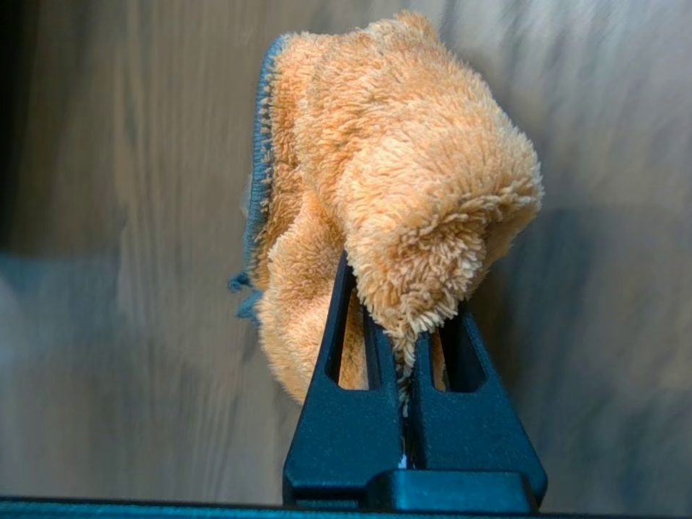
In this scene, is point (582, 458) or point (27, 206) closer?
point (582, 458)

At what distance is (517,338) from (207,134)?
6.19 inches

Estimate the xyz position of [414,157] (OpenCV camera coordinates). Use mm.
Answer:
(14, -21, 97)

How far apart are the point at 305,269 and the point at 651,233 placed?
0.327ft

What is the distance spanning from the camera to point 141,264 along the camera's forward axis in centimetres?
25.6

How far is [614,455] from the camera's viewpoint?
148 mm

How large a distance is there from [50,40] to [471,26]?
24.5 cm

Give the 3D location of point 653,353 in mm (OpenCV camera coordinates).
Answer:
(93, 28, 137)

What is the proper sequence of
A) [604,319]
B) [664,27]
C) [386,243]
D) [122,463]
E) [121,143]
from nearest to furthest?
[386,243]
[664,27]
[604,319]
[121,143]
[122,463]

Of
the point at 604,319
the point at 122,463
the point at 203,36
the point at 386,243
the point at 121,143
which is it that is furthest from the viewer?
the point at 122,463

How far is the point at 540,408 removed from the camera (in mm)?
157

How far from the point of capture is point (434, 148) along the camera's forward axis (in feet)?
0.31

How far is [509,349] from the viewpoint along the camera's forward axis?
15.7 centimetres

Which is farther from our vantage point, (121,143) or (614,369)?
(121,143)

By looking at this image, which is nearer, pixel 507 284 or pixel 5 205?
pixel 507 284

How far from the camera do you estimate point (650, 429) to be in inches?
5.54

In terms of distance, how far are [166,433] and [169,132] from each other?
0.562 feet

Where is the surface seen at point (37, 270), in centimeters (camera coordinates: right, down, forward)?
(-21.3, 0.8, 32.2)

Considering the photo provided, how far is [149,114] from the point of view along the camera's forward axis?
231mm

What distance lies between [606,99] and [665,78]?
14mm

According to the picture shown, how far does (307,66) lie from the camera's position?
0.13 m

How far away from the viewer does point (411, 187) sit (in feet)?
0.31
